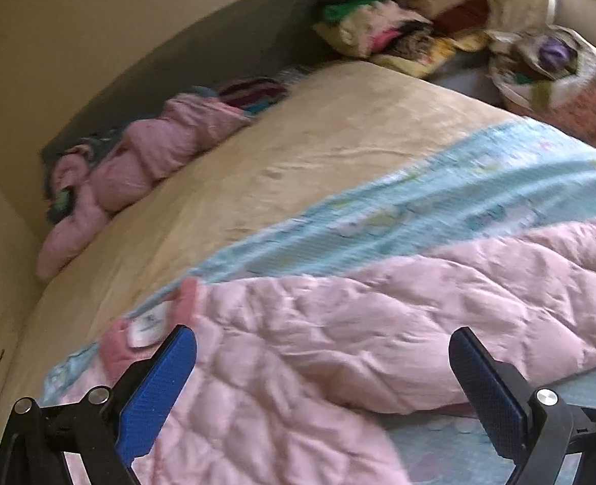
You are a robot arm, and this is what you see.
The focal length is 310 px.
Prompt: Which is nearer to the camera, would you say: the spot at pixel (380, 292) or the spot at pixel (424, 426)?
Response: The spot at pixel (424, 426), I think.

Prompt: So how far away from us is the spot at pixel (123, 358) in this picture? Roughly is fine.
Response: Its depth is about 0.42 metres.

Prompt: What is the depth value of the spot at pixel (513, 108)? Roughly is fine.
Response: The camera is 1.01 metres from the spot at pixel (513, 108).

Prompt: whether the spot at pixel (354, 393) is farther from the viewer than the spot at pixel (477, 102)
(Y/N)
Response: N.

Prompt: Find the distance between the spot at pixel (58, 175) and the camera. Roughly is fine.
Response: The spot at pixel (58, 175) sits about 1.28 metres away.

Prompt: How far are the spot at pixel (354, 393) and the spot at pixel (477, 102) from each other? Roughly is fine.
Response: About 0.65 metres.

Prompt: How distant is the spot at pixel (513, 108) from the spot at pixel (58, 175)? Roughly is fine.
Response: ~2.23 metres

